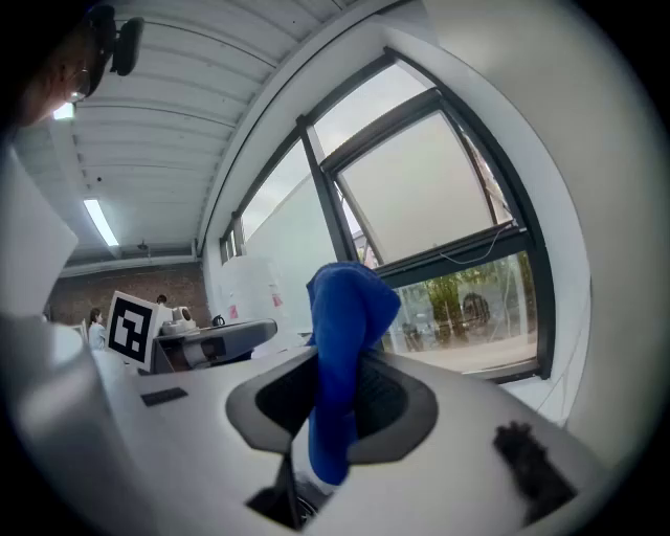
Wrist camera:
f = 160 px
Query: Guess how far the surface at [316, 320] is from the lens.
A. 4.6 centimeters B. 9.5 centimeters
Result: B. 9.5 centimeters
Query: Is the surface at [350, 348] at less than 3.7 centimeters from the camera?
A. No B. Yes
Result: A. No
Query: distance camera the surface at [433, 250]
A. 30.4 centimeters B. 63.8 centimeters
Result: B. 63.8 centimeters
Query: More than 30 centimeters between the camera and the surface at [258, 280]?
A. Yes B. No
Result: A. Yes
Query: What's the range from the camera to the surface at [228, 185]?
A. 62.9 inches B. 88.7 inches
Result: A. 62.9 inches
